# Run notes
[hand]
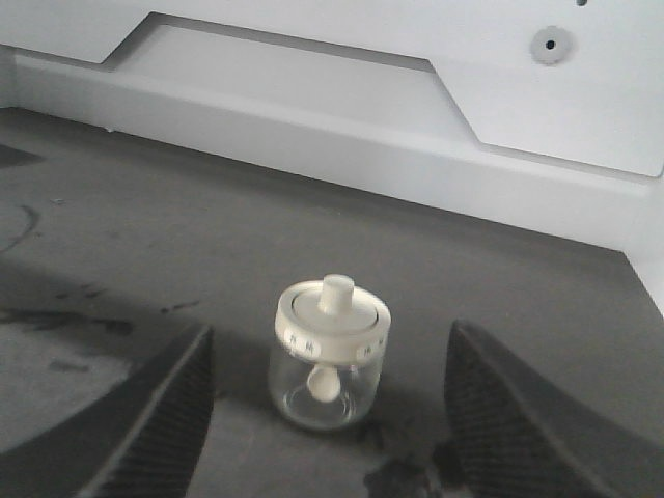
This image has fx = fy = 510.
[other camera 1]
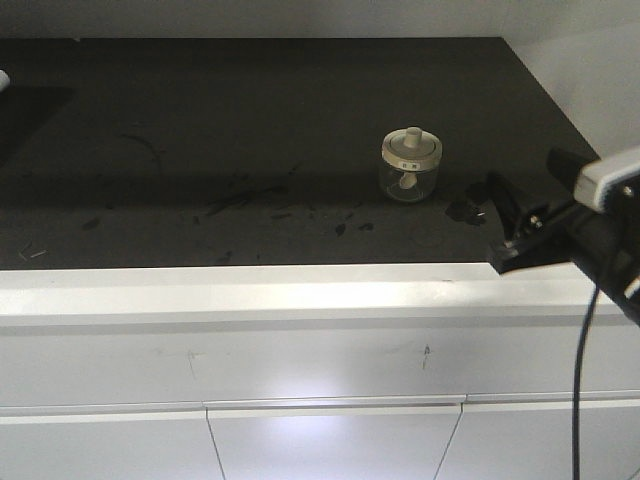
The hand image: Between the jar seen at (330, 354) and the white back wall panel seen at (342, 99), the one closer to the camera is the jar.
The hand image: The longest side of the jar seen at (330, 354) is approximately 112 mm.
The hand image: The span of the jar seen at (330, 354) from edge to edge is 77 mm.
